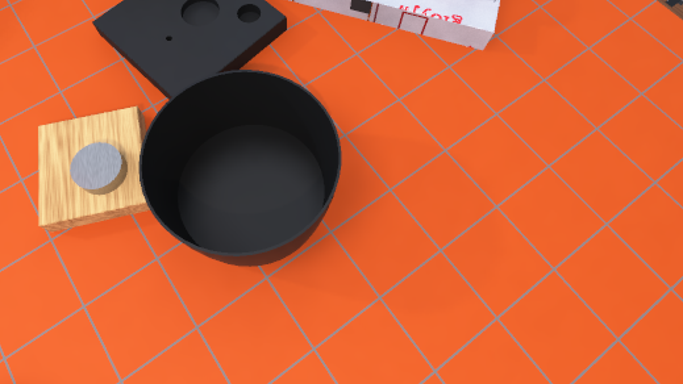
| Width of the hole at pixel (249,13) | 0.017 m |
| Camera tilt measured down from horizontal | 71° |
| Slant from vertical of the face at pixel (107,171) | 90° |
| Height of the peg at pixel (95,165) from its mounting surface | 0.010 m |
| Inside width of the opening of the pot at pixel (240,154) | 0.098 m |
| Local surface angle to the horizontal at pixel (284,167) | 0° |
